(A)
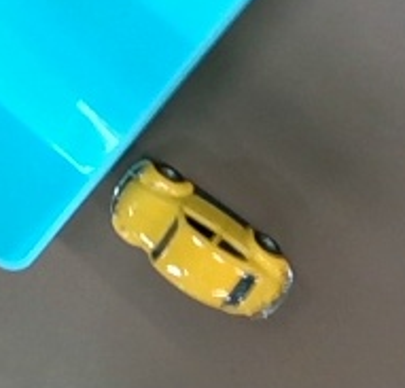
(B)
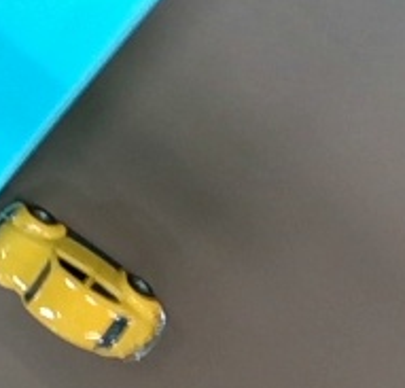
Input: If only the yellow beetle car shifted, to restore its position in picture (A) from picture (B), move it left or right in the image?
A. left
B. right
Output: B.
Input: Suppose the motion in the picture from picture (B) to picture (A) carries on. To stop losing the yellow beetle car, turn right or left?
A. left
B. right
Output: B.
